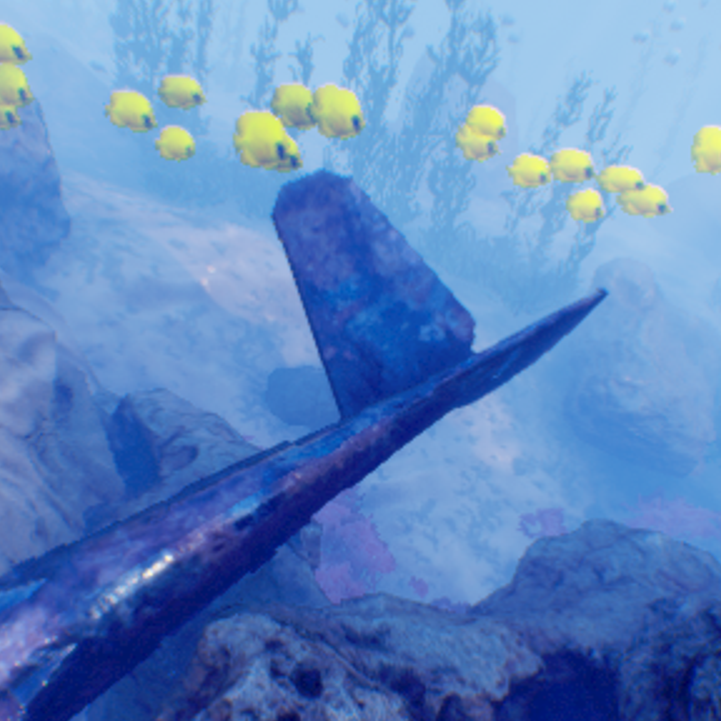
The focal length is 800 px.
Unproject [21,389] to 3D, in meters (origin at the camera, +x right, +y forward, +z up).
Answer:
(-3.29, 7.77, -0.32)

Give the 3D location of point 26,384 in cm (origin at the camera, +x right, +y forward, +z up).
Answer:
(-327, 784, -27)

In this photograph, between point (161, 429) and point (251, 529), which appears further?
point (161, 429)

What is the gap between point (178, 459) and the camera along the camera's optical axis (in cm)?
815

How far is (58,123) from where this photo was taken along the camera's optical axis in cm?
2432

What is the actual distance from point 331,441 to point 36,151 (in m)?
10.8

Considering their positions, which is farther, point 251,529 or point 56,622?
point 251,529

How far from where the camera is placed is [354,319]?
7514 millimetres

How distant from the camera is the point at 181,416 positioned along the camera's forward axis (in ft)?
29.2

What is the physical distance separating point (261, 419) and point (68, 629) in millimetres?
9397

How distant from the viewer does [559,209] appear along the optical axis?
24.0 metres

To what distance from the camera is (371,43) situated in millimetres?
24888

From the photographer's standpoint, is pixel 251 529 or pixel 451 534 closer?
pixel 251 529

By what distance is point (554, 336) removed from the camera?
8084 mm

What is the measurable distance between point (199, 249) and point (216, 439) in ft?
29.3

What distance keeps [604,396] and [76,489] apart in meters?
12.8

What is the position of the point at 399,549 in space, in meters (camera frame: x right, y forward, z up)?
(0.67, 13.57, -3.32)

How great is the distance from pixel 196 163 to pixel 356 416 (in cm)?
1901

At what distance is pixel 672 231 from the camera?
1442 inches

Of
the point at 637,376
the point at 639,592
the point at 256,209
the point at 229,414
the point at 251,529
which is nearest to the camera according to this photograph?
the point at 251,529

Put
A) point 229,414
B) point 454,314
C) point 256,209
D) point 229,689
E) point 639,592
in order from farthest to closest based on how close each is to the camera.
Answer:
1. point 256,209
2. point 229,414
3. point 454,314
4. point 639,592
5. point 229,689

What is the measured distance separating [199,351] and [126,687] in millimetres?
8597

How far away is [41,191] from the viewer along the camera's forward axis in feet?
48.1
